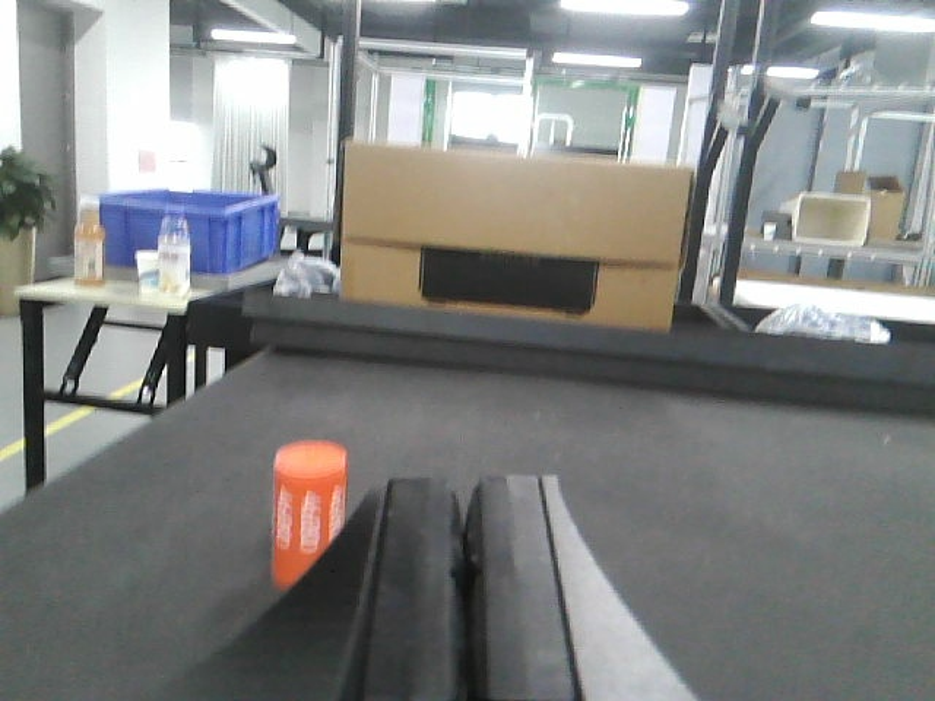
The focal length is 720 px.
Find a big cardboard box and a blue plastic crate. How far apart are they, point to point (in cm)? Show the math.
Big cardboard box: at (459, 230), depth ≈ 98.0 cm
Blue plastic crate: at (231, 225), depth ≈ 170.4 cm
Offset across the image ≈ 53.9 cm
Depth offset = 170.4 - 98.0 = 72.4 cm
Distance = √(offset across the image² + depth offset²) = √(53.9² + 72.4²) = 90.3 cm
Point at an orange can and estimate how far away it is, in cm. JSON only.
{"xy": [310, 485], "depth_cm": 44.9}
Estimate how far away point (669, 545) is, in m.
0.56
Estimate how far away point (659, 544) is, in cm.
55.8
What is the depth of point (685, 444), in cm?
77.5
